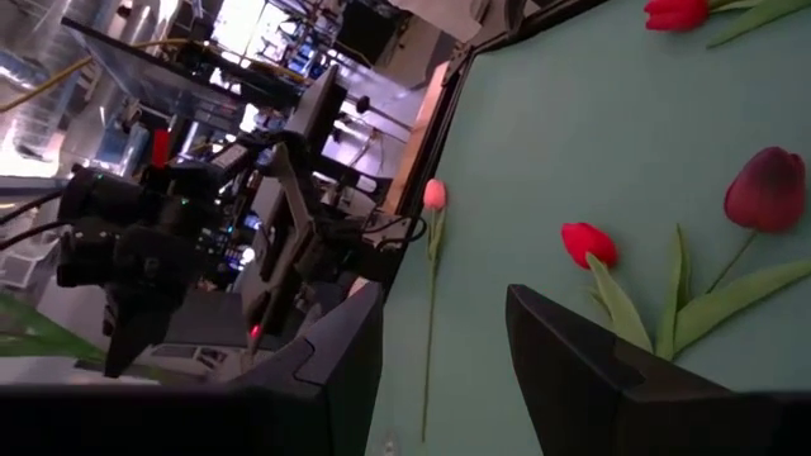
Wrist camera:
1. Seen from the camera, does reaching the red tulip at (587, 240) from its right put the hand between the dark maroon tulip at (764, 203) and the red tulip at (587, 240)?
Yes.
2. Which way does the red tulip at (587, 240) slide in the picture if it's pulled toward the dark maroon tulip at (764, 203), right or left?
Right.
